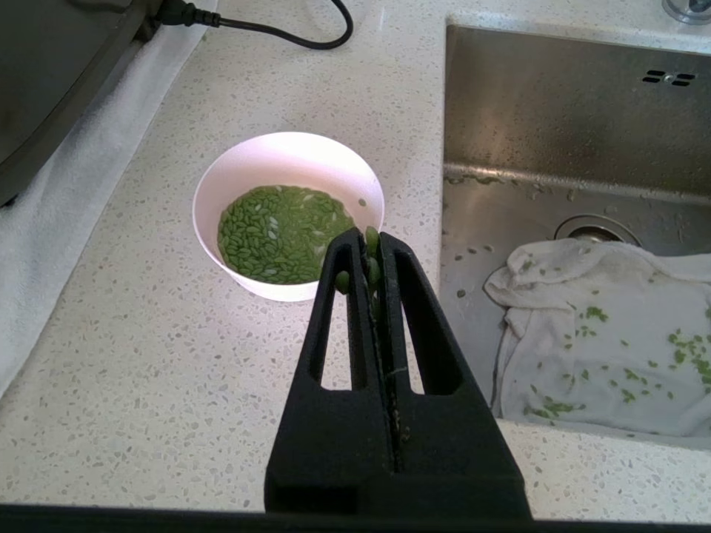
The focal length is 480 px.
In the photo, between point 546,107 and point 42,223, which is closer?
point 42,223

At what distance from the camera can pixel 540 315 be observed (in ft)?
1.76

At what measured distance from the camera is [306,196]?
0.34 metres

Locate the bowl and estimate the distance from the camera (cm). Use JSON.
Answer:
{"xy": [285, 151], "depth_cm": 33.1}

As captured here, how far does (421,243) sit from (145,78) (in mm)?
268

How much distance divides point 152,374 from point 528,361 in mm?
382

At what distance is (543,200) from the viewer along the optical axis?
0.63m

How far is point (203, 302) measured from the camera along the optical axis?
0.31 m

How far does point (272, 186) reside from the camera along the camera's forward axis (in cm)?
34.4

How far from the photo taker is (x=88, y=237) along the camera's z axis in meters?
0.32

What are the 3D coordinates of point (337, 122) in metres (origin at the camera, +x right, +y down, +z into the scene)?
(-0.016, -0.119, 0.395)

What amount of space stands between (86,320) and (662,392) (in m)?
0.54

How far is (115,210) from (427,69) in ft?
0.95

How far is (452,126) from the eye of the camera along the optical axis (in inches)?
23.27

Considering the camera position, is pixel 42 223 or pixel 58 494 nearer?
pixel 58 494

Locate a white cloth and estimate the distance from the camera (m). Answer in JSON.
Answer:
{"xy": [634, 340], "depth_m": 0.536}

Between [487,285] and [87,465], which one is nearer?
[87,465]

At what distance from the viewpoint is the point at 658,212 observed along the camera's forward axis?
2.077 feet

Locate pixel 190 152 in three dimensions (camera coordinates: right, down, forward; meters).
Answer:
(-0.130, -0.090, 0.370)
